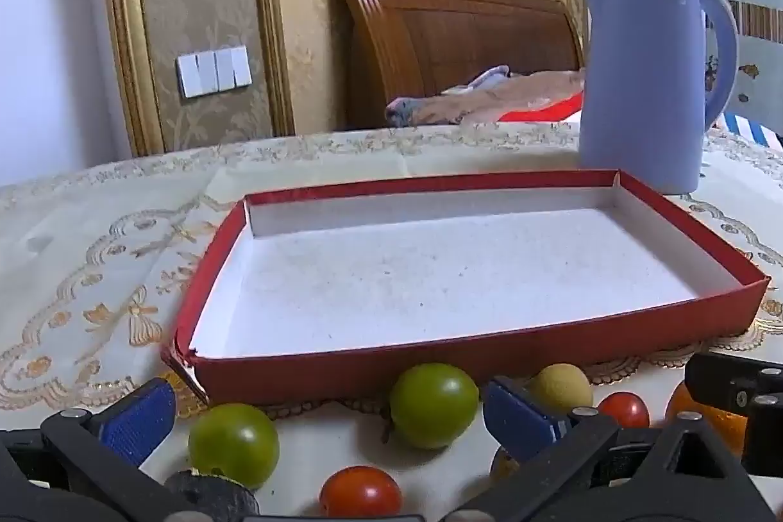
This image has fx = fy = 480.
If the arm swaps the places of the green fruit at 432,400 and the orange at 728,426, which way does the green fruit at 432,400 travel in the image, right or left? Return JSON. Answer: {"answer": "right"}
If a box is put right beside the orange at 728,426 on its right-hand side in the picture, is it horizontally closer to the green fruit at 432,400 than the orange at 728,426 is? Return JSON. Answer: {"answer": "no"}
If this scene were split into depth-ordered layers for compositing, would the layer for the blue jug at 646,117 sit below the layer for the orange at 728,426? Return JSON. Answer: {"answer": "yes"}
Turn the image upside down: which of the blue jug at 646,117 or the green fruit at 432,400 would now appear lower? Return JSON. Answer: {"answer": "the blue jug"}
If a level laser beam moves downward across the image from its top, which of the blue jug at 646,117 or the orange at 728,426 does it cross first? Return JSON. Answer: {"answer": "the blue jug"}
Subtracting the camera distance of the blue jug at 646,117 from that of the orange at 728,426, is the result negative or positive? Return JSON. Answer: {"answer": "negative"}
